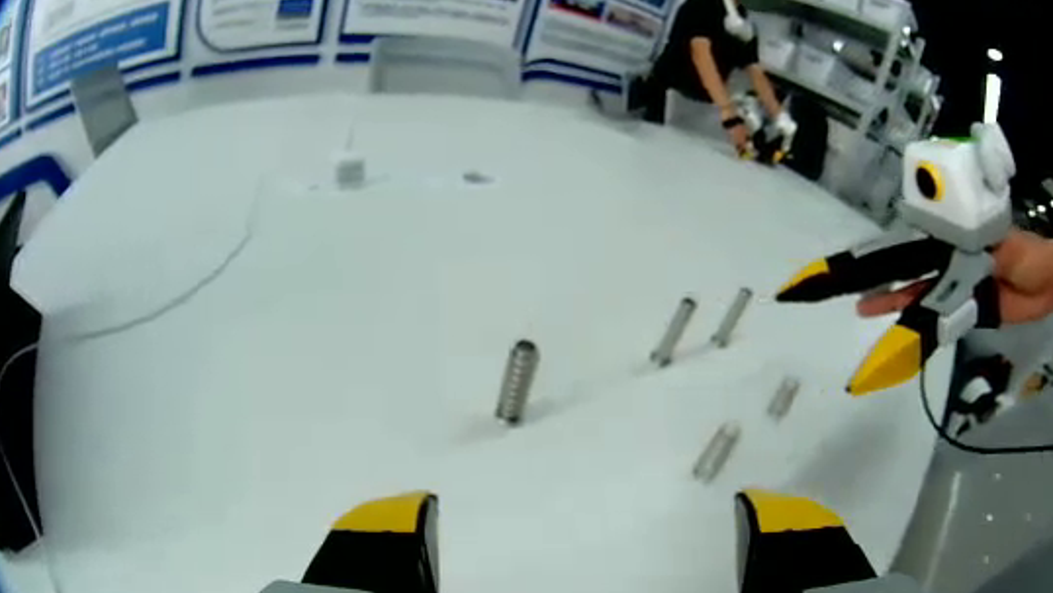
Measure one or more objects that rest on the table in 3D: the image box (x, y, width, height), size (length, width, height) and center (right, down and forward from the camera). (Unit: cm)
- metal spring: [495, 341, 45, 84], [1.5, 0.8, 5.6], [-0.7, 5.0, 22.0] cm

